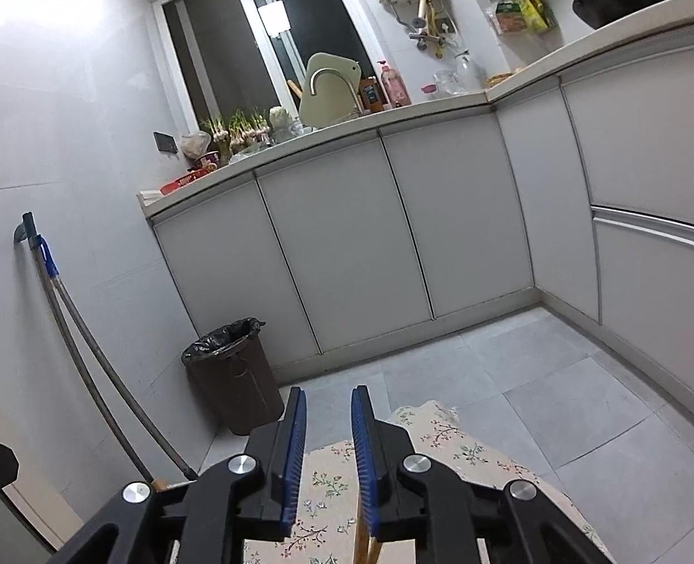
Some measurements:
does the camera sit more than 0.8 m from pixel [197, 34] Yes
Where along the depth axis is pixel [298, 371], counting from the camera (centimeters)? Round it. 119 cm
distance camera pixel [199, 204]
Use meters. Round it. 1.03 m
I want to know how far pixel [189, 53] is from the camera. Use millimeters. 1483 mm
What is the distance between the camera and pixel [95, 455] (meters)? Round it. 0.50 m
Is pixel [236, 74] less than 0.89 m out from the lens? No
